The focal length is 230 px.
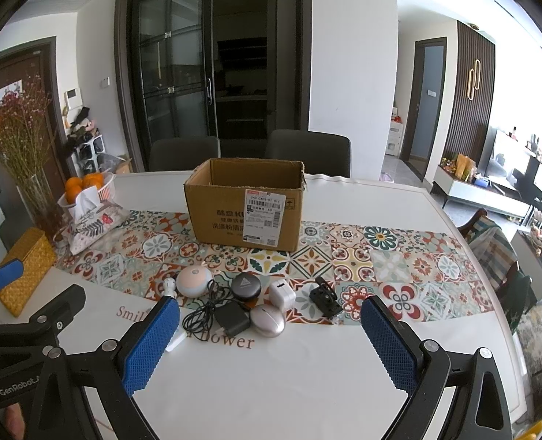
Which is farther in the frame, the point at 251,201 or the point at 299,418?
the point at 251,201

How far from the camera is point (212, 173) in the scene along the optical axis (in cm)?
55.3

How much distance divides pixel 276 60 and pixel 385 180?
1404 millimetres

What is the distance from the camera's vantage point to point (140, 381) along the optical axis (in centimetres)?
6.0

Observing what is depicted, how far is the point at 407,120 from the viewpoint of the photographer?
2968 mm

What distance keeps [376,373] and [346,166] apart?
2.701 feet

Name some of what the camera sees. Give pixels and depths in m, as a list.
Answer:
- open cardboard box (246, 209): 0.429 m
- black round case (245, 286): 0.376 m
- grey oval case (267, 320): 0.322 m
- white cube charger (282, 295): 0.340 m

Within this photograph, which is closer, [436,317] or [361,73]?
[436,317]

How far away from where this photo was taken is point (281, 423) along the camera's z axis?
209mm

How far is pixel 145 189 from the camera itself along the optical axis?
2.440ft

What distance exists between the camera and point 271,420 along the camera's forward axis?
0.214 m

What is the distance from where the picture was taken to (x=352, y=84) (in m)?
1.253

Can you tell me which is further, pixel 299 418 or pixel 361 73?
pixel 361 73

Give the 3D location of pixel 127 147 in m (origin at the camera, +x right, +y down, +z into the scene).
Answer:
(-1.300, -0.680, 1.689)

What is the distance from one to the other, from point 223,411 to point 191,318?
0.547ft

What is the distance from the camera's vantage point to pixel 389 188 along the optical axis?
748 mm

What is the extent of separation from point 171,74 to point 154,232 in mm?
1569

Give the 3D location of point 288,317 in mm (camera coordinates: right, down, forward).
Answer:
(31, 164, 354)
